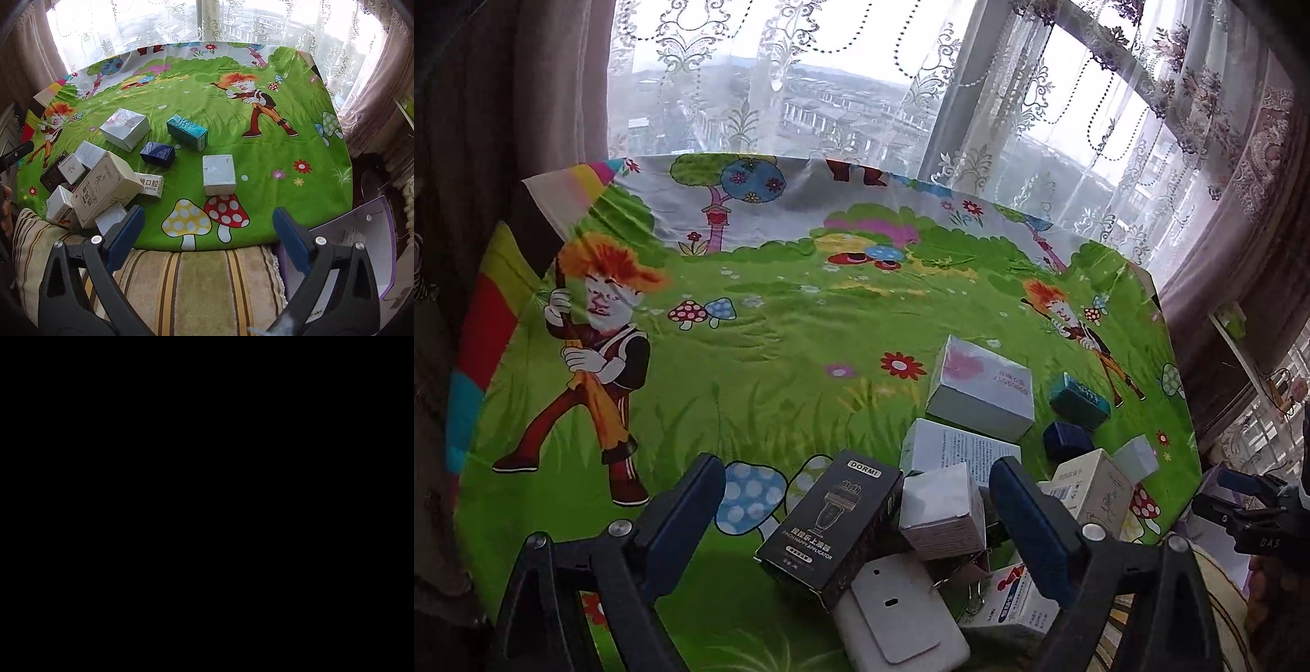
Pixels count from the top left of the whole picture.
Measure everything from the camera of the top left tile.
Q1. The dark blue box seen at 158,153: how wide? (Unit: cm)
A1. about 3.6 cm

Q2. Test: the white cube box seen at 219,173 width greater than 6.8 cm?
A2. no

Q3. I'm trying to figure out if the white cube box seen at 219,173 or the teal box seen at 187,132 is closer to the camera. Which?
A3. the white cube box

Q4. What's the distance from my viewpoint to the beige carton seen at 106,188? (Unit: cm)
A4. about 15.5 cm

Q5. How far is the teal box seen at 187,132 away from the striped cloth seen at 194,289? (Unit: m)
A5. about 0.210 m

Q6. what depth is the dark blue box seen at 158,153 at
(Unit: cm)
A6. about 22.9 cm

